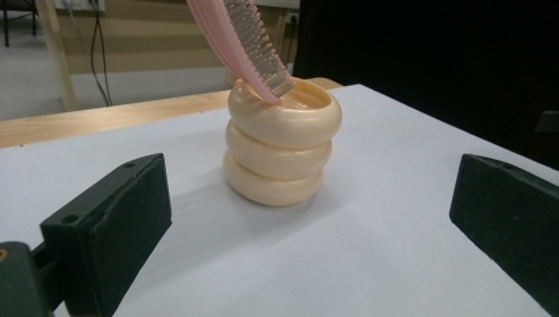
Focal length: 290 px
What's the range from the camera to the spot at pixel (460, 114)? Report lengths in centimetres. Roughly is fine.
Close to 101 cm.

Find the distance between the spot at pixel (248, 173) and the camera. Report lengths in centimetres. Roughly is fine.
About 26 cm from the camera.

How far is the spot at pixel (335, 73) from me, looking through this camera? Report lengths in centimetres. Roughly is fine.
Depth: 139 cm.

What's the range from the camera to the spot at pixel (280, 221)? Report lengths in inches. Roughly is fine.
10 in, roughly.

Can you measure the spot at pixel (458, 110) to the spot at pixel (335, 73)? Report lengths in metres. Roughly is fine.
~0.58 m

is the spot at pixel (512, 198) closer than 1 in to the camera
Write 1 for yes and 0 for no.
0

